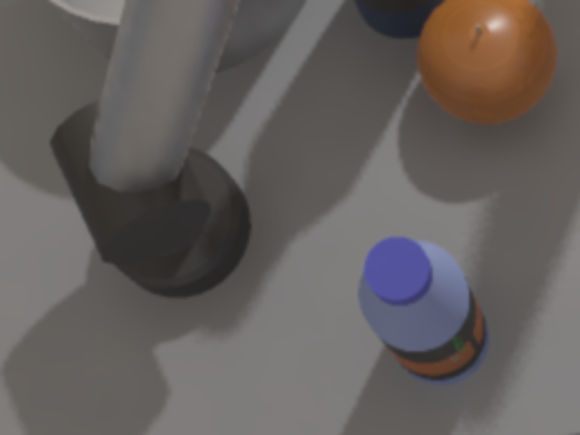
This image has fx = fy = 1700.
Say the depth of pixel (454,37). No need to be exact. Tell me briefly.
The distance between the lens and pixel (454,37) is 910 mm.

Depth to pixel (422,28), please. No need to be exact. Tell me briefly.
Pixel (422,28) appears at a camera distance of 977 mm.

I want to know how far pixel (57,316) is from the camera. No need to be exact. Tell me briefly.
The picture puts pixel (57,316) at a depth of 988 mm.

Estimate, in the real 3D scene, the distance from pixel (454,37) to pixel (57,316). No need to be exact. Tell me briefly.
The estimated distance from pixel (57,316) to pixel (454,37) is 281 mm.

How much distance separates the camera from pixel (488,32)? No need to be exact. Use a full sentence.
Relative to the camera, pixel (488,32) sits at a depth of 905 mm.

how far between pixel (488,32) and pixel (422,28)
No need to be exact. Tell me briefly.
The straight-line distance between pixel (488,32) and pixel (422,28) is 78 mm.

